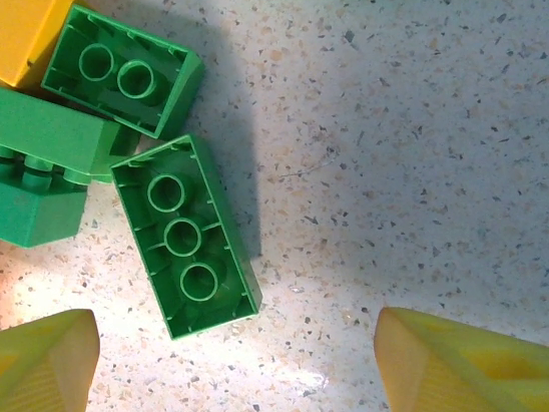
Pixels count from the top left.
Tapping the green lego seen at 133,76 on its right edge sends it which way, toward the centre or away from the centre of the image?

away from the centre

Suppose the green brick seen at 24,207 gets carried past the green lego seen at 133,76 to its far side. Would it go right or left across the image?

right

If the green brick seen at 24,207 swapped spots with whatever lies at the centre of the frame, would the green brick seen at 24,207 head right or left?

right

Treating the picture as a map oriented with north at the top, which is further south: the green lego seen at 133,76 or the green brick seen at 24,207?

the green brick

